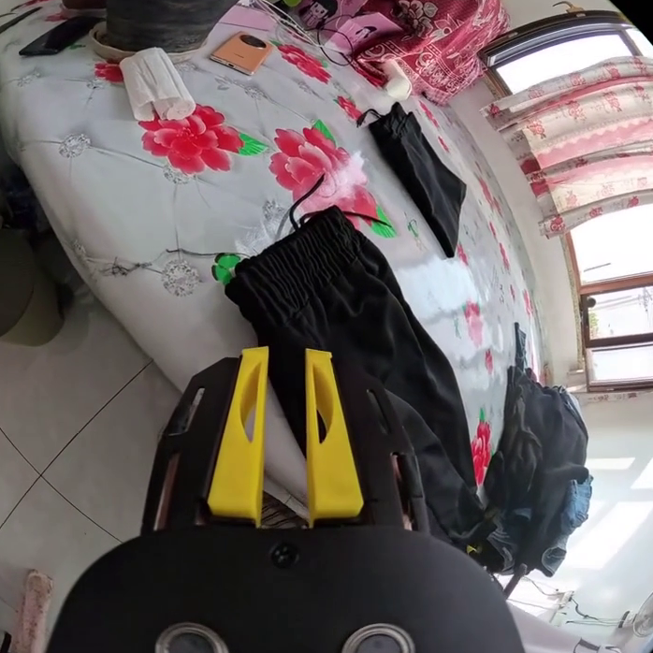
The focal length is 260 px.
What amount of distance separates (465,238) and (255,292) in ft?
2.89

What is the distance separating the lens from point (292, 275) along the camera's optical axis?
0.26 metres

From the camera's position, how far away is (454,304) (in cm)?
66.2

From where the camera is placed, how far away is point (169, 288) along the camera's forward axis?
0.23 m

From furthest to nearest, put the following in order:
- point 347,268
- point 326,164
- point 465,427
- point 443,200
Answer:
point 443,200, point 465,427, point 326,164, point 347,268

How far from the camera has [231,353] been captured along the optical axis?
25.7cm

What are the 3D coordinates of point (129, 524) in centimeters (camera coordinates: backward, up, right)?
(-69.4, -83.2, -81.5)

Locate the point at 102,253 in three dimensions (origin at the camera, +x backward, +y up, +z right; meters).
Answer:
(-0.194, 0.079, -0.216)

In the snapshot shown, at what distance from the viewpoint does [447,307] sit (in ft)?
2.07

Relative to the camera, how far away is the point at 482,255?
96.8 cm

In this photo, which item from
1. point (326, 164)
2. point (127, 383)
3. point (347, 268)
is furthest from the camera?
point (127, 383)

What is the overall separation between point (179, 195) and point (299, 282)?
0.17 meters

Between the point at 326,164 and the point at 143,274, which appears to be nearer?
the point at 143,274

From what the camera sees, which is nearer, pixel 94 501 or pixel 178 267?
pixel 178 267

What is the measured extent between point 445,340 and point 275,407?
47.0 cm

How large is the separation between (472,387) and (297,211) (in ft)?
2.17

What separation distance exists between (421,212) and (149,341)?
653 mm

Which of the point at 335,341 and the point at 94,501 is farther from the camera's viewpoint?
the point at 94,501

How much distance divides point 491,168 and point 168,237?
2.36 meters

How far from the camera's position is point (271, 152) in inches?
13.68

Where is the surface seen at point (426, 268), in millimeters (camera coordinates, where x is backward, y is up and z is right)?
(-581, 133, 229)

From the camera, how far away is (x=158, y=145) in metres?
0.23

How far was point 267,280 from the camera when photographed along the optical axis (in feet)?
0.79
